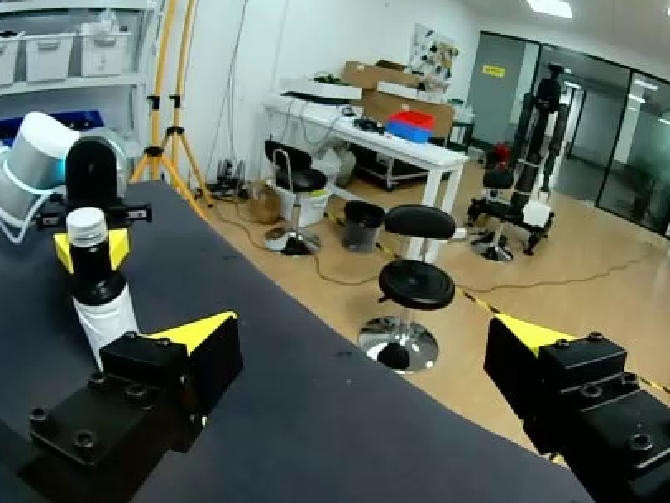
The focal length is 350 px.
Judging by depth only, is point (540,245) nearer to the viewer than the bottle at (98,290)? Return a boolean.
False

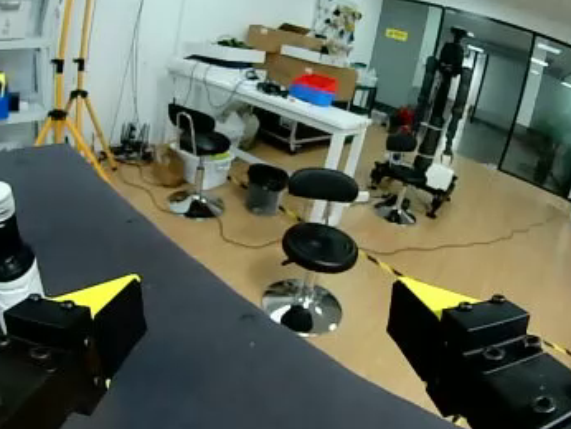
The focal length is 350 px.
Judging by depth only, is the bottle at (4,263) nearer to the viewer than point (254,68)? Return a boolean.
True

